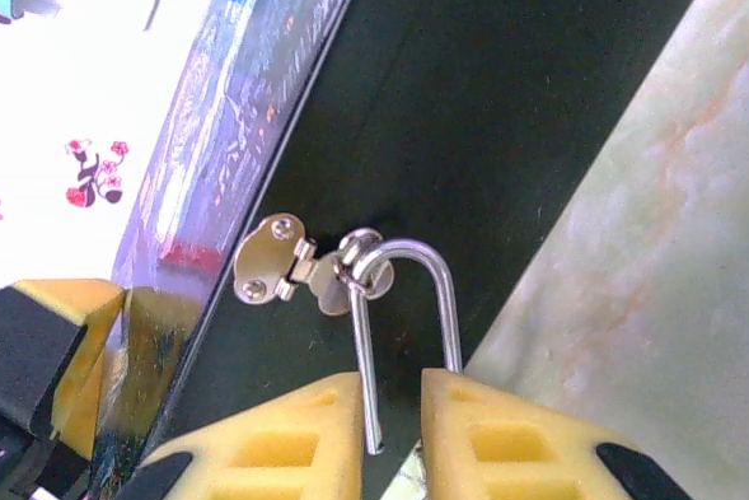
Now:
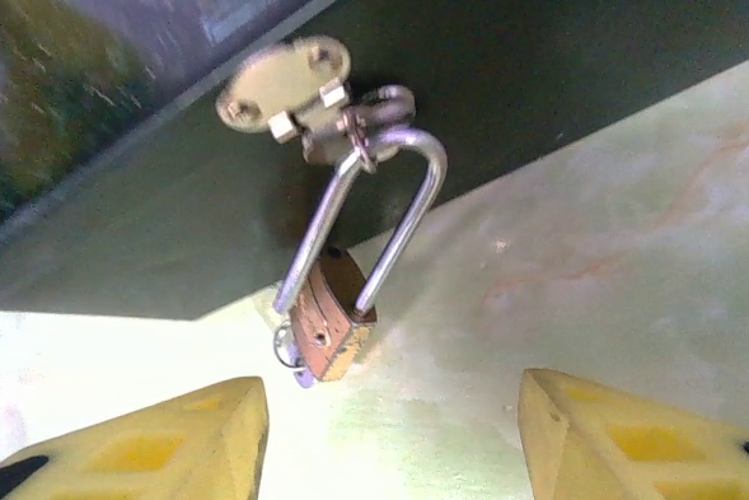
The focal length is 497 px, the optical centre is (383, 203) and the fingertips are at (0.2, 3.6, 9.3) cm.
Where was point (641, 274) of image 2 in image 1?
[672, 283]
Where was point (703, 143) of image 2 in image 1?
[655, 150]
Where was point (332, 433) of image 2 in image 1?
out of view
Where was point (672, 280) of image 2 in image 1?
[701, 274]
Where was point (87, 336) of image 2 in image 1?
out of view
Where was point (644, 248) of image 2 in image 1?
[661, 260]
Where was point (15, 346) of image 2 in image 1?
out of view
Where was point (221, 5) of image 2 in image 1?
[223, 232]
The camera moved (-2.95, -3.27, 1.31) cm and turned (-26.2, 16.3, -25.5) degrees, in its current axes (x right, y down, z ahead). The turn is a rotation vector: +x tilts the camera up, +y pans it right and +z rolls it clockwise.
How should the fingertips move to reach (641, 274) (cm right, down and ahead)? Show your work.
In image 1: (672, 283)
Lens distortion: small
Without the rotation = (672, 283) rotated by (26.2, -16.3, 25.5) degrees = (499, 137)
Disparity in x = 499 - 641 = -142 px
Pixels from centre = 499 - 383 = 116 px
Depth = (focal length * move right - pixels from centre * move ahead) / disparity = (497 * (-2.95) - 116 * 1.31) / (-142) = (-1466.15 - 151.96) / (-142) = -1618.11 / (-142) = 11.4 cm
Right of the camera = (x - centre x) * depth / focal length = (641 - 383) * 11.4 / 497 = 5.9 cm
Down from the camera = (y - centre y) * depth / focal length = (274 - 203) * 11.4 / 497 = 1.6 cm
From the fingertips = (right, down, depth) - fingertips = (5.9, 1.6, 11.4) - (0.2, 3.6, 9.3) = (5.7, -2.0, 2.1) cm
Between the fingers? no
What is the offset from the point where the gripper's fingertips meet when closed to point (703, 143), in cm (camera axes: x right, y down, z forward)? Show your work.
In image 1: (655, 150)
Lens distortion: small
Without the rotation = (655, 150) rotated by (26.2, -16.3, 25.5) degrees = (559, 19)
Disparity in x = 559 - 703 = -144 px
Pixels from centre = 559 - 383 = 176 px
Depth = (focal length * move right - pixels from centre * move ahead) / disparity = (497 * (-2.95) - 176 * 1.31) / (-144) = (-1466.15 - 230.56) / (-144) = -1696.71 / (-144) = 11.8 cm
Right of the camera = (x - centre x) * depth / focal length = (703 - 383) * 11.8 / 497 = 7.6 cm
Down from the camera = (y - centre y) * depth / focal length = (143 - 203) * 11.8 / 497 = -1.4 cm
From the fingertips = (right, down, depth) - fingertips = (7.6, -1.4, 11.8) - (0.2, 3.6, 9.3) = (7.4, -5.0, 2.5) cm
Between the fingers? no
